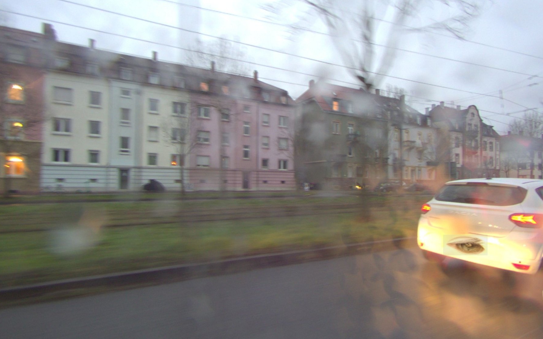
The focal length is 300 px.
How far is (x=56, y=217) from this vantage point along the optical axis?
9.65m

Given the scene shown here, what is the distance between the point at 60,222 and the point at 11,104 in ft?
94.8

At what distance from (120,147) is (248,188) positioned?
16452mm

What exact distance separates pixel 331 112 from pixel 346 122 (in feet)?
12.0

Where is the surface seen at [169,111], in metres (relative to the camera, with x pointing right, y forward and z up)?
(-12.43, 36.33, 6.78)

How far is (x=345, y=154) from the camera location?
50.2 meters

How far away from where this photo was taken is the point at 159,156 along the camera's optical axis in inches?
1403

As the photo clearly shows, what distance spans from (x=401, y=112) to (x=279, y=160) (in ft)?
72.0

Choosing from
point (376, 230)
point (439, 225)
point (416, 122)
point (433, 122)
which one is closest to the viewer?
point (439, 225)

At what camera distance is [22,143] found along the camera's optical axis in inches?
1155

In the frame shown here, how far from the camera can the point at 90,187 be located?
3193cm

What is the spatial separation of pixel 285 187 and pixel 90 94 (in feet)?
88.3

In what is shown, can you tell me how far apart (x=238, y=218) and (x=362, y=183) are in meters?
4.22

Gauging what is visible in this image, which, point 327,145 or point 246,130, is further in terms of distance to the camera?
point 327,145

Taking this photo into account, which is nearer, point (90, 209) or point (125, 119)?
point (90, 209)

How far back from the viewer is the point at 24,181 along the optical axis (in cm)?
2937

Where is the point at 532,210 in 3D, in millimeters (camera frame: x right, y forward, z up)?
(3425, 3978, -515)

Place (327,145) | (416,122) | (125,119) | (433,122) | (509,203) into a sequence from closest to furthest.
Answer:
(509,203), (125,119), (327,145), (416,122), (433,122)

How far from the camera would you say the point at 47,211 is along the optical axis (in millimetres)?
11927

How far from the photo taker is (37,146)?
2996 cm

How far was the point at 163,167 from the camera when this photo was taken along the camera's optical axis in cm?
3573

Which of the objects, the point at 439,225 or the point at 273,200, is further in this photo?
the point at 273,200

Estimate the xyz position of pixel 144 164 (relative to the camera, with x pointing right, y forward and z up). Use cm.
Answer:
(-1477, 3475, 51)
